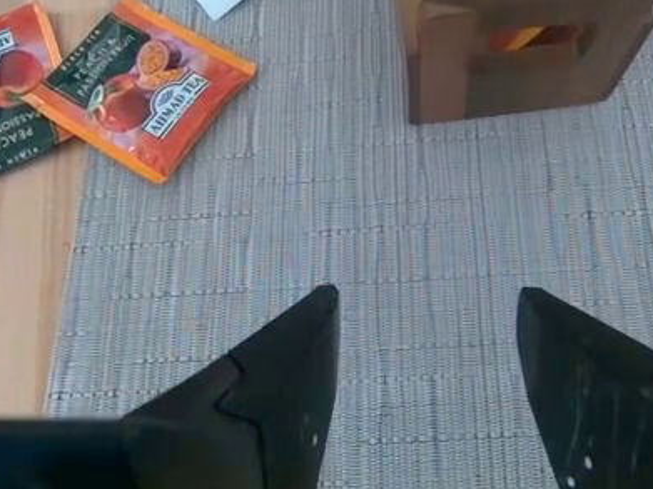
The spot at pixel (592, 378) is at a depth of 7.5 centimetres.
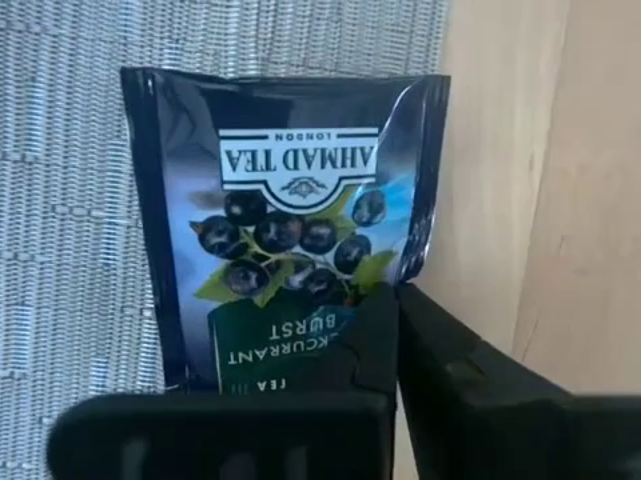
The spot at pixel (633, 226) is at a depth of 9.5 centimetres.
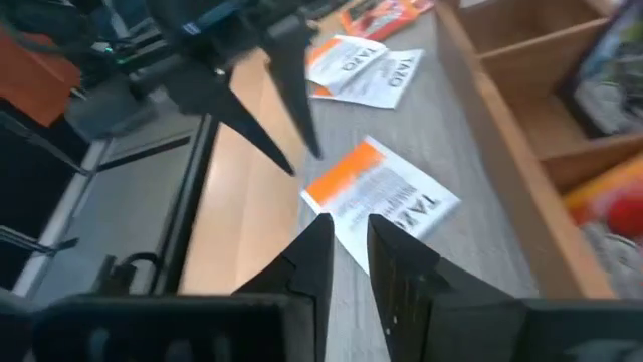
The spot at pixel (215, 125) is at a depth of 33.8 centimetres.
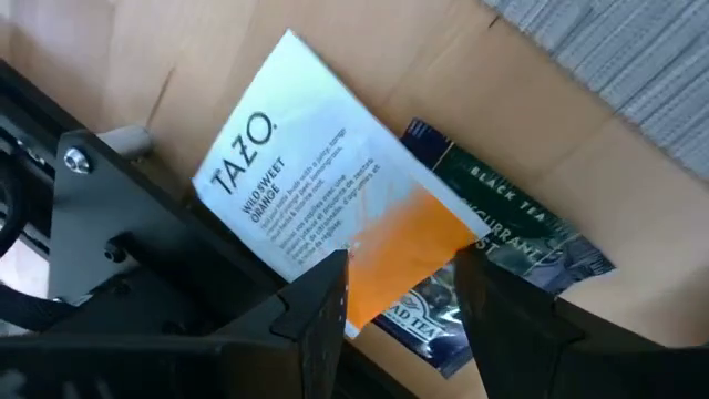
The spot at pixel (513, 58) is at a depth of 8.8 centimetres.
